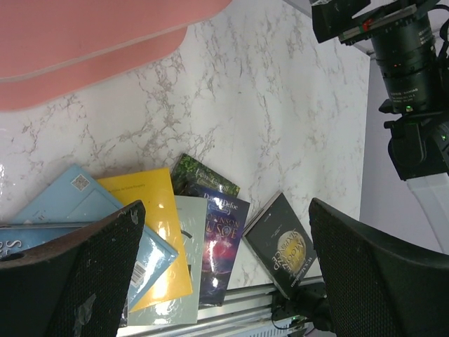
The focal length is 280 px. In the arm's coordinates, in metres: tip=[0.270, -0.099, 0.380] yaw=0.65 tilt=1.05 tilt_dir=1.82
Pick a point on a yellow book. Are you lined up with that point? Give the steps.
Yellow book: pixel (150, 186)
Going straight down, the gripper lands at: (108, 189)
Offset right in the picture ≈ 0.063 m
Offset up in the picture ≈ 0.005 m
Picture right, in the arm's axes = (cos(yaw), sin(yaw)) = (cos(0.65), sin(0.65)) = (0.796, 0.605)
Picture up, in the arm's axes = (-sin(yaw), cos(yaw)) = (-0.605, 0.796)
Move = offset right × picture right + offset up × picture up = 0.063 × (0.796, 0.605) + 0.005 × (-0.605, 0.796) = (0.047, 0.042) m
New position = tip + move = (0.270, -0.099) + (0.047, 0.042) = (0.317, -0.057) m
Length of the move = √(0.047² + 0.042²) = 0.063 m
Lined up (within 0.02 m)? 0.063 ≥ 0.02, so no
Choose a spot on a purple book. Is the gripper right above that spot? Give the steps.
Purple book: pixel (226, 213)
Going straight down, the gripper lands at: (108, 189)
Offset right in the picture ≈ 0.223 m
Offset up in the picture ≈ -0.053 m
Picture right, in the arm's axes = (cos(yaw), sin(yaw)) = (cos(0.65), sin(0.65)) = (0.796, 0.605)
Picture up, in the arm's axes = (-sin(yaw), cos(yaw)) = (-0.605, 0.796)
Move = offset right × picture right + offset up × picture up = 0.223 × (0.796, 0.605) + (-0.053) × (-0.605, 0.796) = (0.210, 0.093) m
New position = tip + move = (0.270, -0.099) + (0.210, 0.093) = (0.480, -0.006) m
Length of the move = √(0.210² + 0.093²) = 0.230 m
Lined up (within 0.02 m)? 0.230 ≥ 0.02, so no
